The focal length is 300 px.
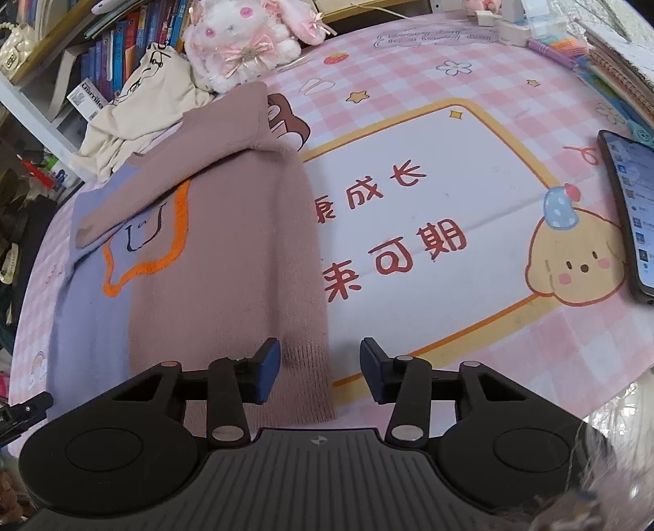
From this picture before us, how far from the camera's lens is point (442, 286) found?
0.168 metres

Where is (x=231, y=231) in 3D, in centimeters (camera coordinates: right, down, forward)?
(-7.0, -3.4, 24.0)

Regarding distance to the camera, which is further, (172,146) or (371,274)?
(172,146)

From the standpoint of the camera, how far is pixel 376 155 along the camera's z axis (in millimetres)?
235

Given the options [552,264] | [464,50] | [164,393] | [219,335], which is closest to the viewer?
[164,393]

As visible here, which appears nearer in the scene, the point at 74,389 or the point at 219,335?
the point at 219,335

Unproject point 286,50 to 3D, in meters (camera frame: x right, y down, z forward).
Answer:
(-0.047, -0.340, 0.377)

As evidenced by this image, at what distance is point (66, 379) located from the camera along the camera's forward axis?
0.246m

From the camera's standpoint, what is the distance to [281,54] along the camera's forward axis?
0.379 meters

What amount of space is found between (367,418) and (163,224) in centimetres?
26.1

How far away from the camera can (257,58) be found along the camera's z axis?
375 mm

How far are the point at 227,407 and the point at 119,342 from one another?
9.03 inches

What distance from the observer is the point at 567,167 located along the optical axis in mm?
168

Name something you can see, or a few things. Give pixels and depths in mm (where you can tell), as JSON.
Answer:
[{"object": "crumpled cream garment", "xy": [139, 110], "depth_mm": 427}, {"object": "fluffy white-and-pink plush rabbit", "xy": [237, 41], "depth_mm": 345}, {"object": "lit screen", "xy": [632, 213]}]

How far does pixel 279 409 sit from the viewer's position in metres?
0.147

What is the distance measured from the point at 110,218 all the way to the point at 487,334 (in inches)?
16.02

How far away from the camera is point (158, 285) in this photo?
243mm

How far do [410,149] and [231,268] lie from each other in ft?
0.559
